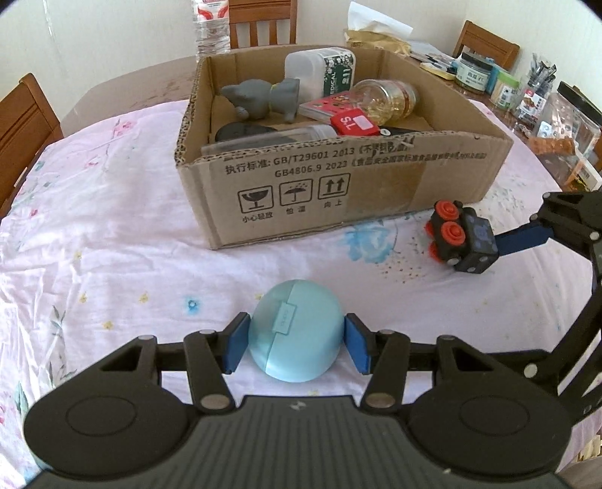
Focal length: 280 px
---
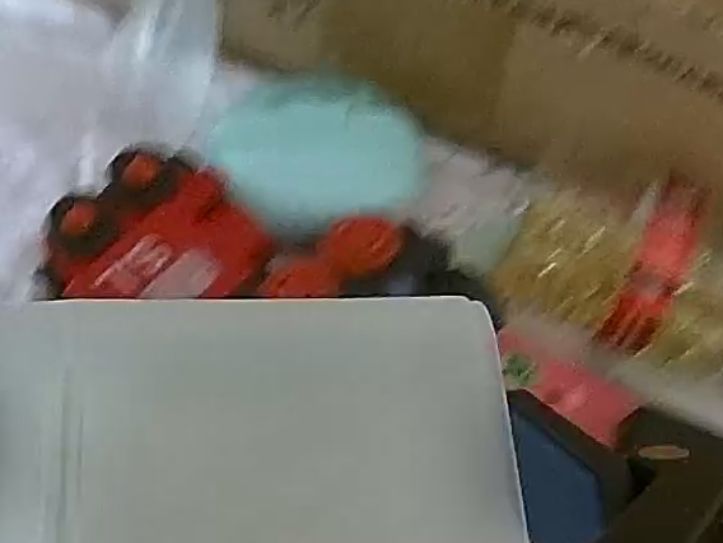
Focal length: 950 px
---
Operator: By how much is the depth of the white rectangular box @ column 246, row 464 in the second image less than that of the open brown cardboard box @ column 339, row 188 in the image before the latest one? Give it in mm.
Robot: 45mm
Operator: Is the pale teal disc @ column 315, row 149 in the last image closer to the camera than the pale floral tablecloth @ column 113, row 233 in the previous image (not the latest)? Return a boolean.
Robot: false
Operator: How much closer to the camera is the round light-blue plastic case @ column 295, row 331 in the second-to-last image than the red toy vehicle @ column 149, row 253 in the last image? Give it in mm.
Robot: 90mm
